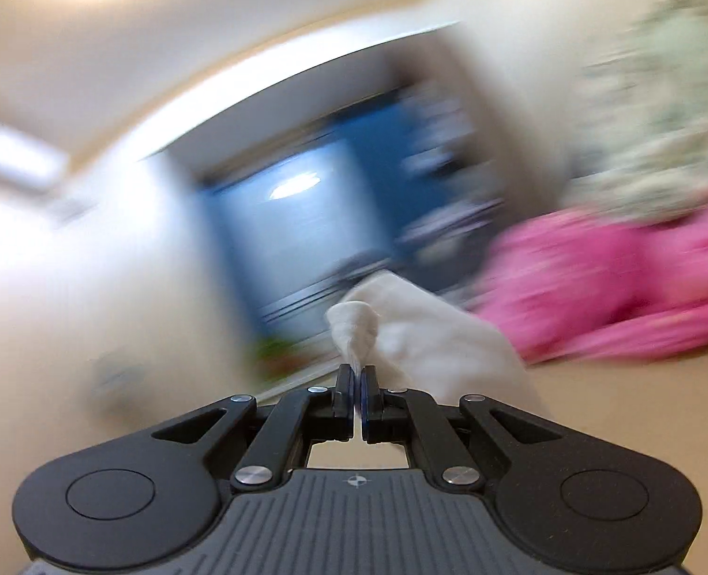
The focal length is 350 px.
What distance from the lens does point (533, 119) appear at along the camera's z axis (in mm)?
1948

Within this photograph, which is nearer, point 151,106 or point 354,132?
point 151,106

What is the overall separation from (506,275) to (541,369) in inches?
14.35

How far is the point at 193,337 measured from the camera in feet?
7.00

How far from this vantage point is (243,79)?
2.21 metres

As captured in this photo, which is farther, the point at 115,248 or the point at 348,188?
the point at 348,188

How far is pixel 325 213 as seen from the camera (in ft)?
9.71

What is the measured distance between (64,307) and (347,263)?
2.04 meters

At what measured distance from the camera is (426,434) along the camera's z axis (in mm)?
74

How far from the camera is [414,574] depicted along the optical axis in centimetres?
3.7

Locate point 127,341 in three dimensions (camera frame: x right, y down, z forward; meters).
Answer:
(-1.573, 0.369, 2.049)

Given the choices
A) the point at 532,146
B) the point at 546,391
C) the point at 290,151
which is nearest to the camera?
the point at 546,391

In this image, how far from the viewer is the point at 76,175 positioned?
203.5 centimetres

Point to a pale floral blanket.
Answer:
(666,131)

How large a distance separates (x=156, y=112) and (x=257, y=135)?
90.0 cm

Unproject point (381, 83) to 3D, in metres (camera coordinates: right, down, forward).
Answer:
(0.223, -1.717, 2.589)

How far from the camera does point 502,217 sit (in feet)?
7.21

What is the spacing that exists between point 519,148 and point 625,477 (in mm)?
2540
